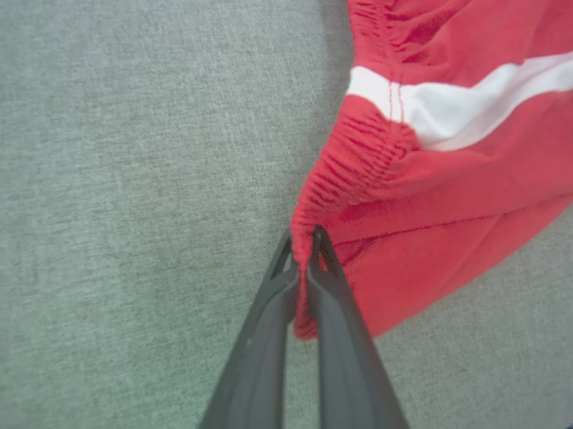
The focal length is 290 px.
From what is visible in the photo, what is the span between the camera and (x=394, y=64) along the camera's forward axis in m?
0.107

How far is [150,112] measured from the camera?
5.03 inches

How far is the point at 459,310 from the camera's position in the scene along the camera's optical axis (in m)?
0.127

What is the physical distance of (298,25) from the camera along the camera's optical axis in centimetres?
15.3

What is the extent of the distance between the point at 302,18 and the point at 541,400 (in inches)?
8.80

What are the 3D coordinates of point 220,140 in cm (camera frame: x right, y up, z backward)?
(-2.8, 3.2, -12.8)

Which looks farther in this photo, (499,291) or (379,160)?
(499,291)

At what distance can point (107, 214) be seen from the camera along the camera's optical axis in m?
0.115

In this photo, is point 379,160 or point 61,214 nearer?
point 379,160

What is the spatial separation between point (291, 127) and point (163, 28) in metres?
0.078

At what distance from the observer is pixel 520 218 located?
13.6 cm

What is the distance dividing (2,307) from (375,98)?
0.150 meters

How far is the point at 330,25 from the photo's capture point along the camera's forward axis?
15.6 centimetres

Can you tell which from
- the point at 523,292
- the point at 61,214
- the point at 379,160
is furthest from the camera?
the point at 523,292

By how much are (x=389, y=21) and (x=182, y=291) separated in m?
0.143

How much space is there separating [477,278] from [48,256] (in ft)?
0.601

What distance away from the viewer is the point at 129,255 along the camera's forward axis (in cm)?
11.2

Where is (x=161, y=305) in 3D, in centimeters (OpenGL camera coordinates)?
(-4.7, -3.5, -11.0)

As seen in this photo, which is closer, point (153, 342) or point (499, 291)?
point (153, 342)

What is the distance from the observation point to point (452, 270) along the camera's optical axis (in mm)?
123

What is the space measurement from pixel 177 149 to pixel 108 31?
70 millimetres

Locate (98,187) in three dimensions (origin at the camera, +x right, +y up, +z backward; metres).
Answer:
(-0.074, 0.011, -0.117)

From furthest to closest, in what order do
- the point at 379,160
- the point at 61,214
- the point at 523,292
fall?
the point at 523,292, the point at 61,214, the point at 379,160
